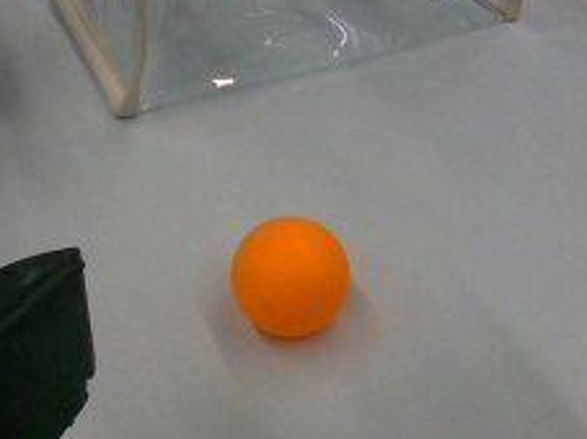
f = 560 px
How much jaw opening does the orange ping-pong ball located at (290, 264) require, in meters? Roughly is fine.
About 0.04 meters.
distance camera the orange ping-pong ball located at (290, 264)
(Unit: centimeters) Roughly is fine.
About 17 centimeters.
